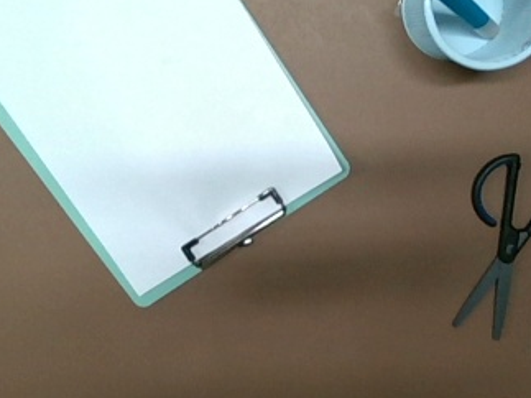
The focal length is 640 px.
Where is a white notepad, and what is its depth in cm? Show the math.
Location: (97, 28)
Endpoints: (31, 162), (242, 5)
Apparent size = √((242 − 31)² + (162 − 5)²) = 263 px
Real size ≈ 21.9 cm
Depth = focal length × real size / apparent size = 640 × 21.9 / 263 = 53.3 cm
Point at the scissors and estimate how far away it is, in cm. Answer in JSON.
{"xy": [513, 239], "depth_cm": 54.2}
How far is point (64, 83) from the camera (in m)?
0.519
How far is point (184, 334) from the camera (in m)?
0.566
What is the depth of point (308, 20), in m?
0.510
